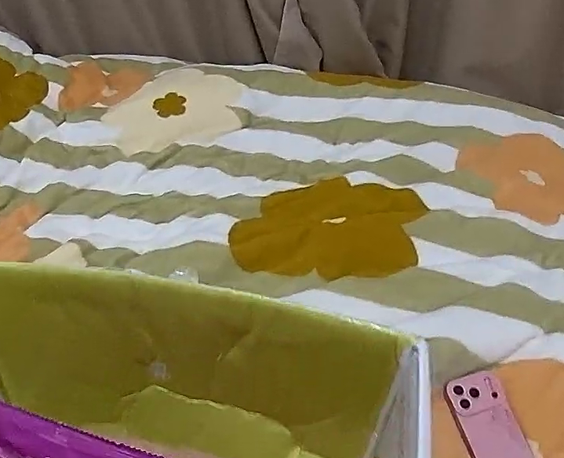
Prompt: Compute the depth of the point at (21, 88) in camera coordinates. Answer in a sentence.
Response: That's 950 millimetres.

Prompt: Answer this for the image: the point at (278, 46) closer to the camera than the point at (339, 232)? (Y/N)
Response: N

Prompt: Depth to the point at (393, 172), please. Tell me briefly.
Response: Maybe 779 millimetres.

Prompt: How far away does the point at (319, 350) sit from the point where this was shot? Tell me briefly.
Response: 200 millimetres or so.

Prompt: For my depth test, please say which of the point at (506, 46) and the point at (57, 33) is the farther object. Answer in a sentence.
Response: I'd go with the point at (57, 33).

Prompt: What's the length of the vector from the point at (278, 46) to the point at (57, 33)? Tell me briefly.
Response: Best guess: 639 millimetres.

